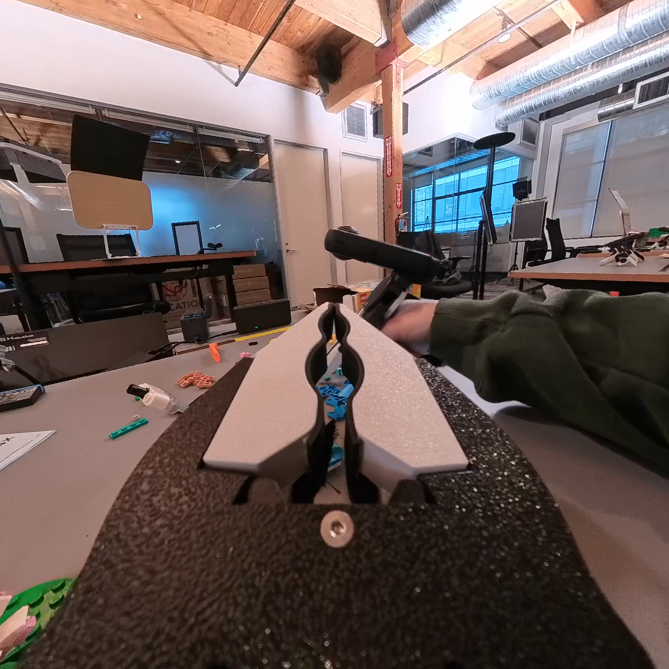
[INFO] the paper sheet at [18, 445] range from camera: 0.26m
[INFO] the paper sheet at [18, 445] / point [399, 177] distance: 4.15m
[INFO] farther one between point [395, 59] and the small bottle at [155, 396]: point [395, 59]
